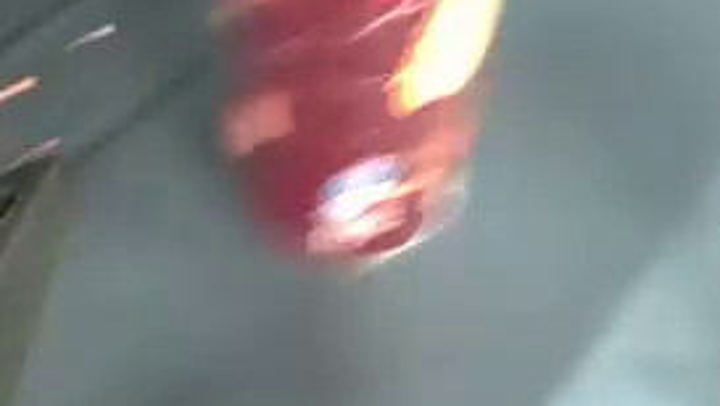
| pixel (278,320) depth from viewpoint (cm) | 24.5 |
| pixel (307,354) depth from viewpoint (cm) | 24.0 |
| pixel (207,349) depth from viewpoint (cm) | 23.9 |
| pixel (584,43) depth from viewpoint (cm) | 30.9 |
